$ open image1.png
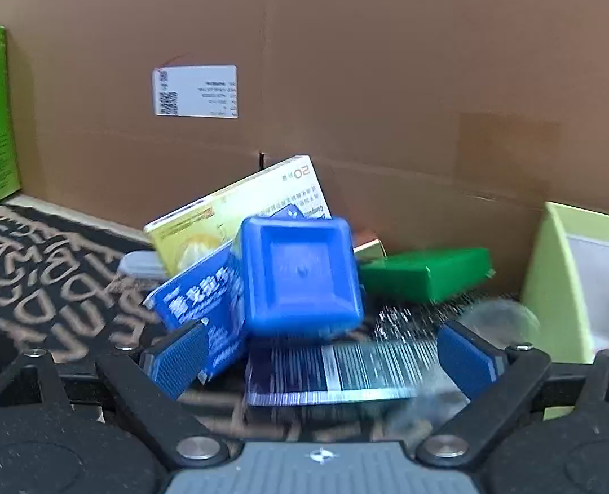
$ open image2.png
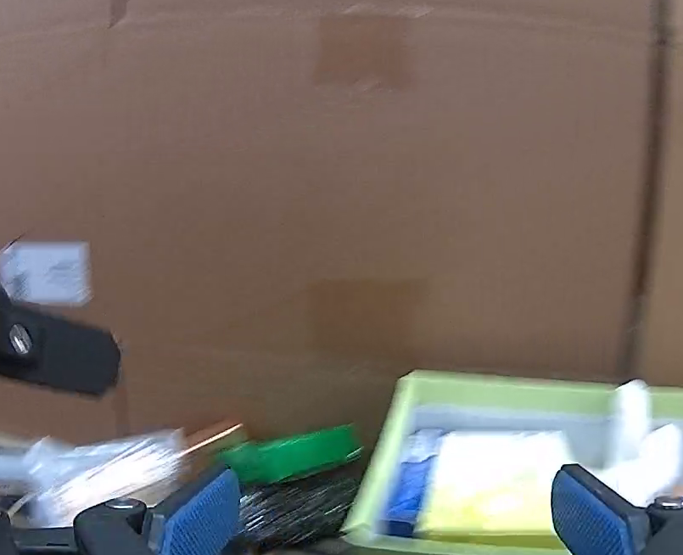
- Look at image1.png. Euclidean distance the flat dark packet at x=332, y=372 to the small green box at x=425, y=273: 7.3 cm
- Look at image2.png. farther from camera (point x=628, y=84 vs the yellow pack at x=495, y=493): Point x=628, y=84
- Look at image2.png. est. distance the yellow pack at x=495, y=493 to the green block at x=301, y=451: 11.5 cm
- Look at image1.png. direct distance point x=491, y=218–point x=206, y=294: 19.4 cm
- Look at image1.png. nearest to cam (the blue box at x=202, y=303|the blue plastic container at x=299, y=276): The blue plastic container
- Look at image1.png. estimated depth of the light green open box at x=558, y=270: 17.8 cm
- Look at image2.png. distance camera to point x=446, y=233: 36.0 cm
